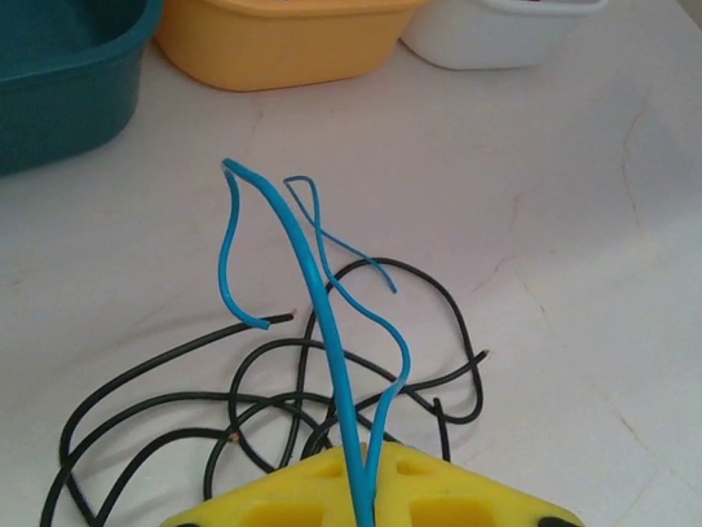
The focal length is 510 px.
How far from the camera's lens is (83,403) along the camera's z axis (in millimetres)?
180

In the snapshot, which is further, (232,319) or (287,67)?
(287,67)

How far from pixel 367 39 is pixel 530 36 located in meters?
0.14

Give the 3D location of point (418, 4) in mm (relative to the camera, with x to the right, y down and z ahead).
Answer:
(35, -133, 264)

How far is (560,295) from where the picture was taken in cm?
29.0

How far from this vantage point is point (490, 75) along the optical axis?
0.37 meters

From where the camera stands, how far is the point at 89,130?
211 mm

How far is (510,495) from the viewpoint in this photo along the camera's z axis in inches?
2.69

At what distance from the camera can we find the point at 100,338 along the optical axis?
195mm

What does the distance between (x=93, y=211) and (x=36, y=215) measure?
2.1 cm

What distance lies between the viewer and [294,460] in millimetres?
198

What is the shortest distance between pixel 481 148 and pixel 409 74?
0.226 ft

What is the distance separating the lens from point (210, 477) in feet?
0.60

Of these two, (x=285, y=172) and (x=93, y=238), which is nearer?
(x=93, y=238)

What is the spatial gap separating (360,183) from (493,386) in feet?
0.41

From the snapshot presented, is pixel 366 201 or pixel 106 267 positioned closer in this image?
pixel 106 267

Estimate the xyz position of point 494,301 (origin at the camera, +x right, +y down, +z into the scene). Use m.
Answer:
(0.077, 0.020, 0.271)
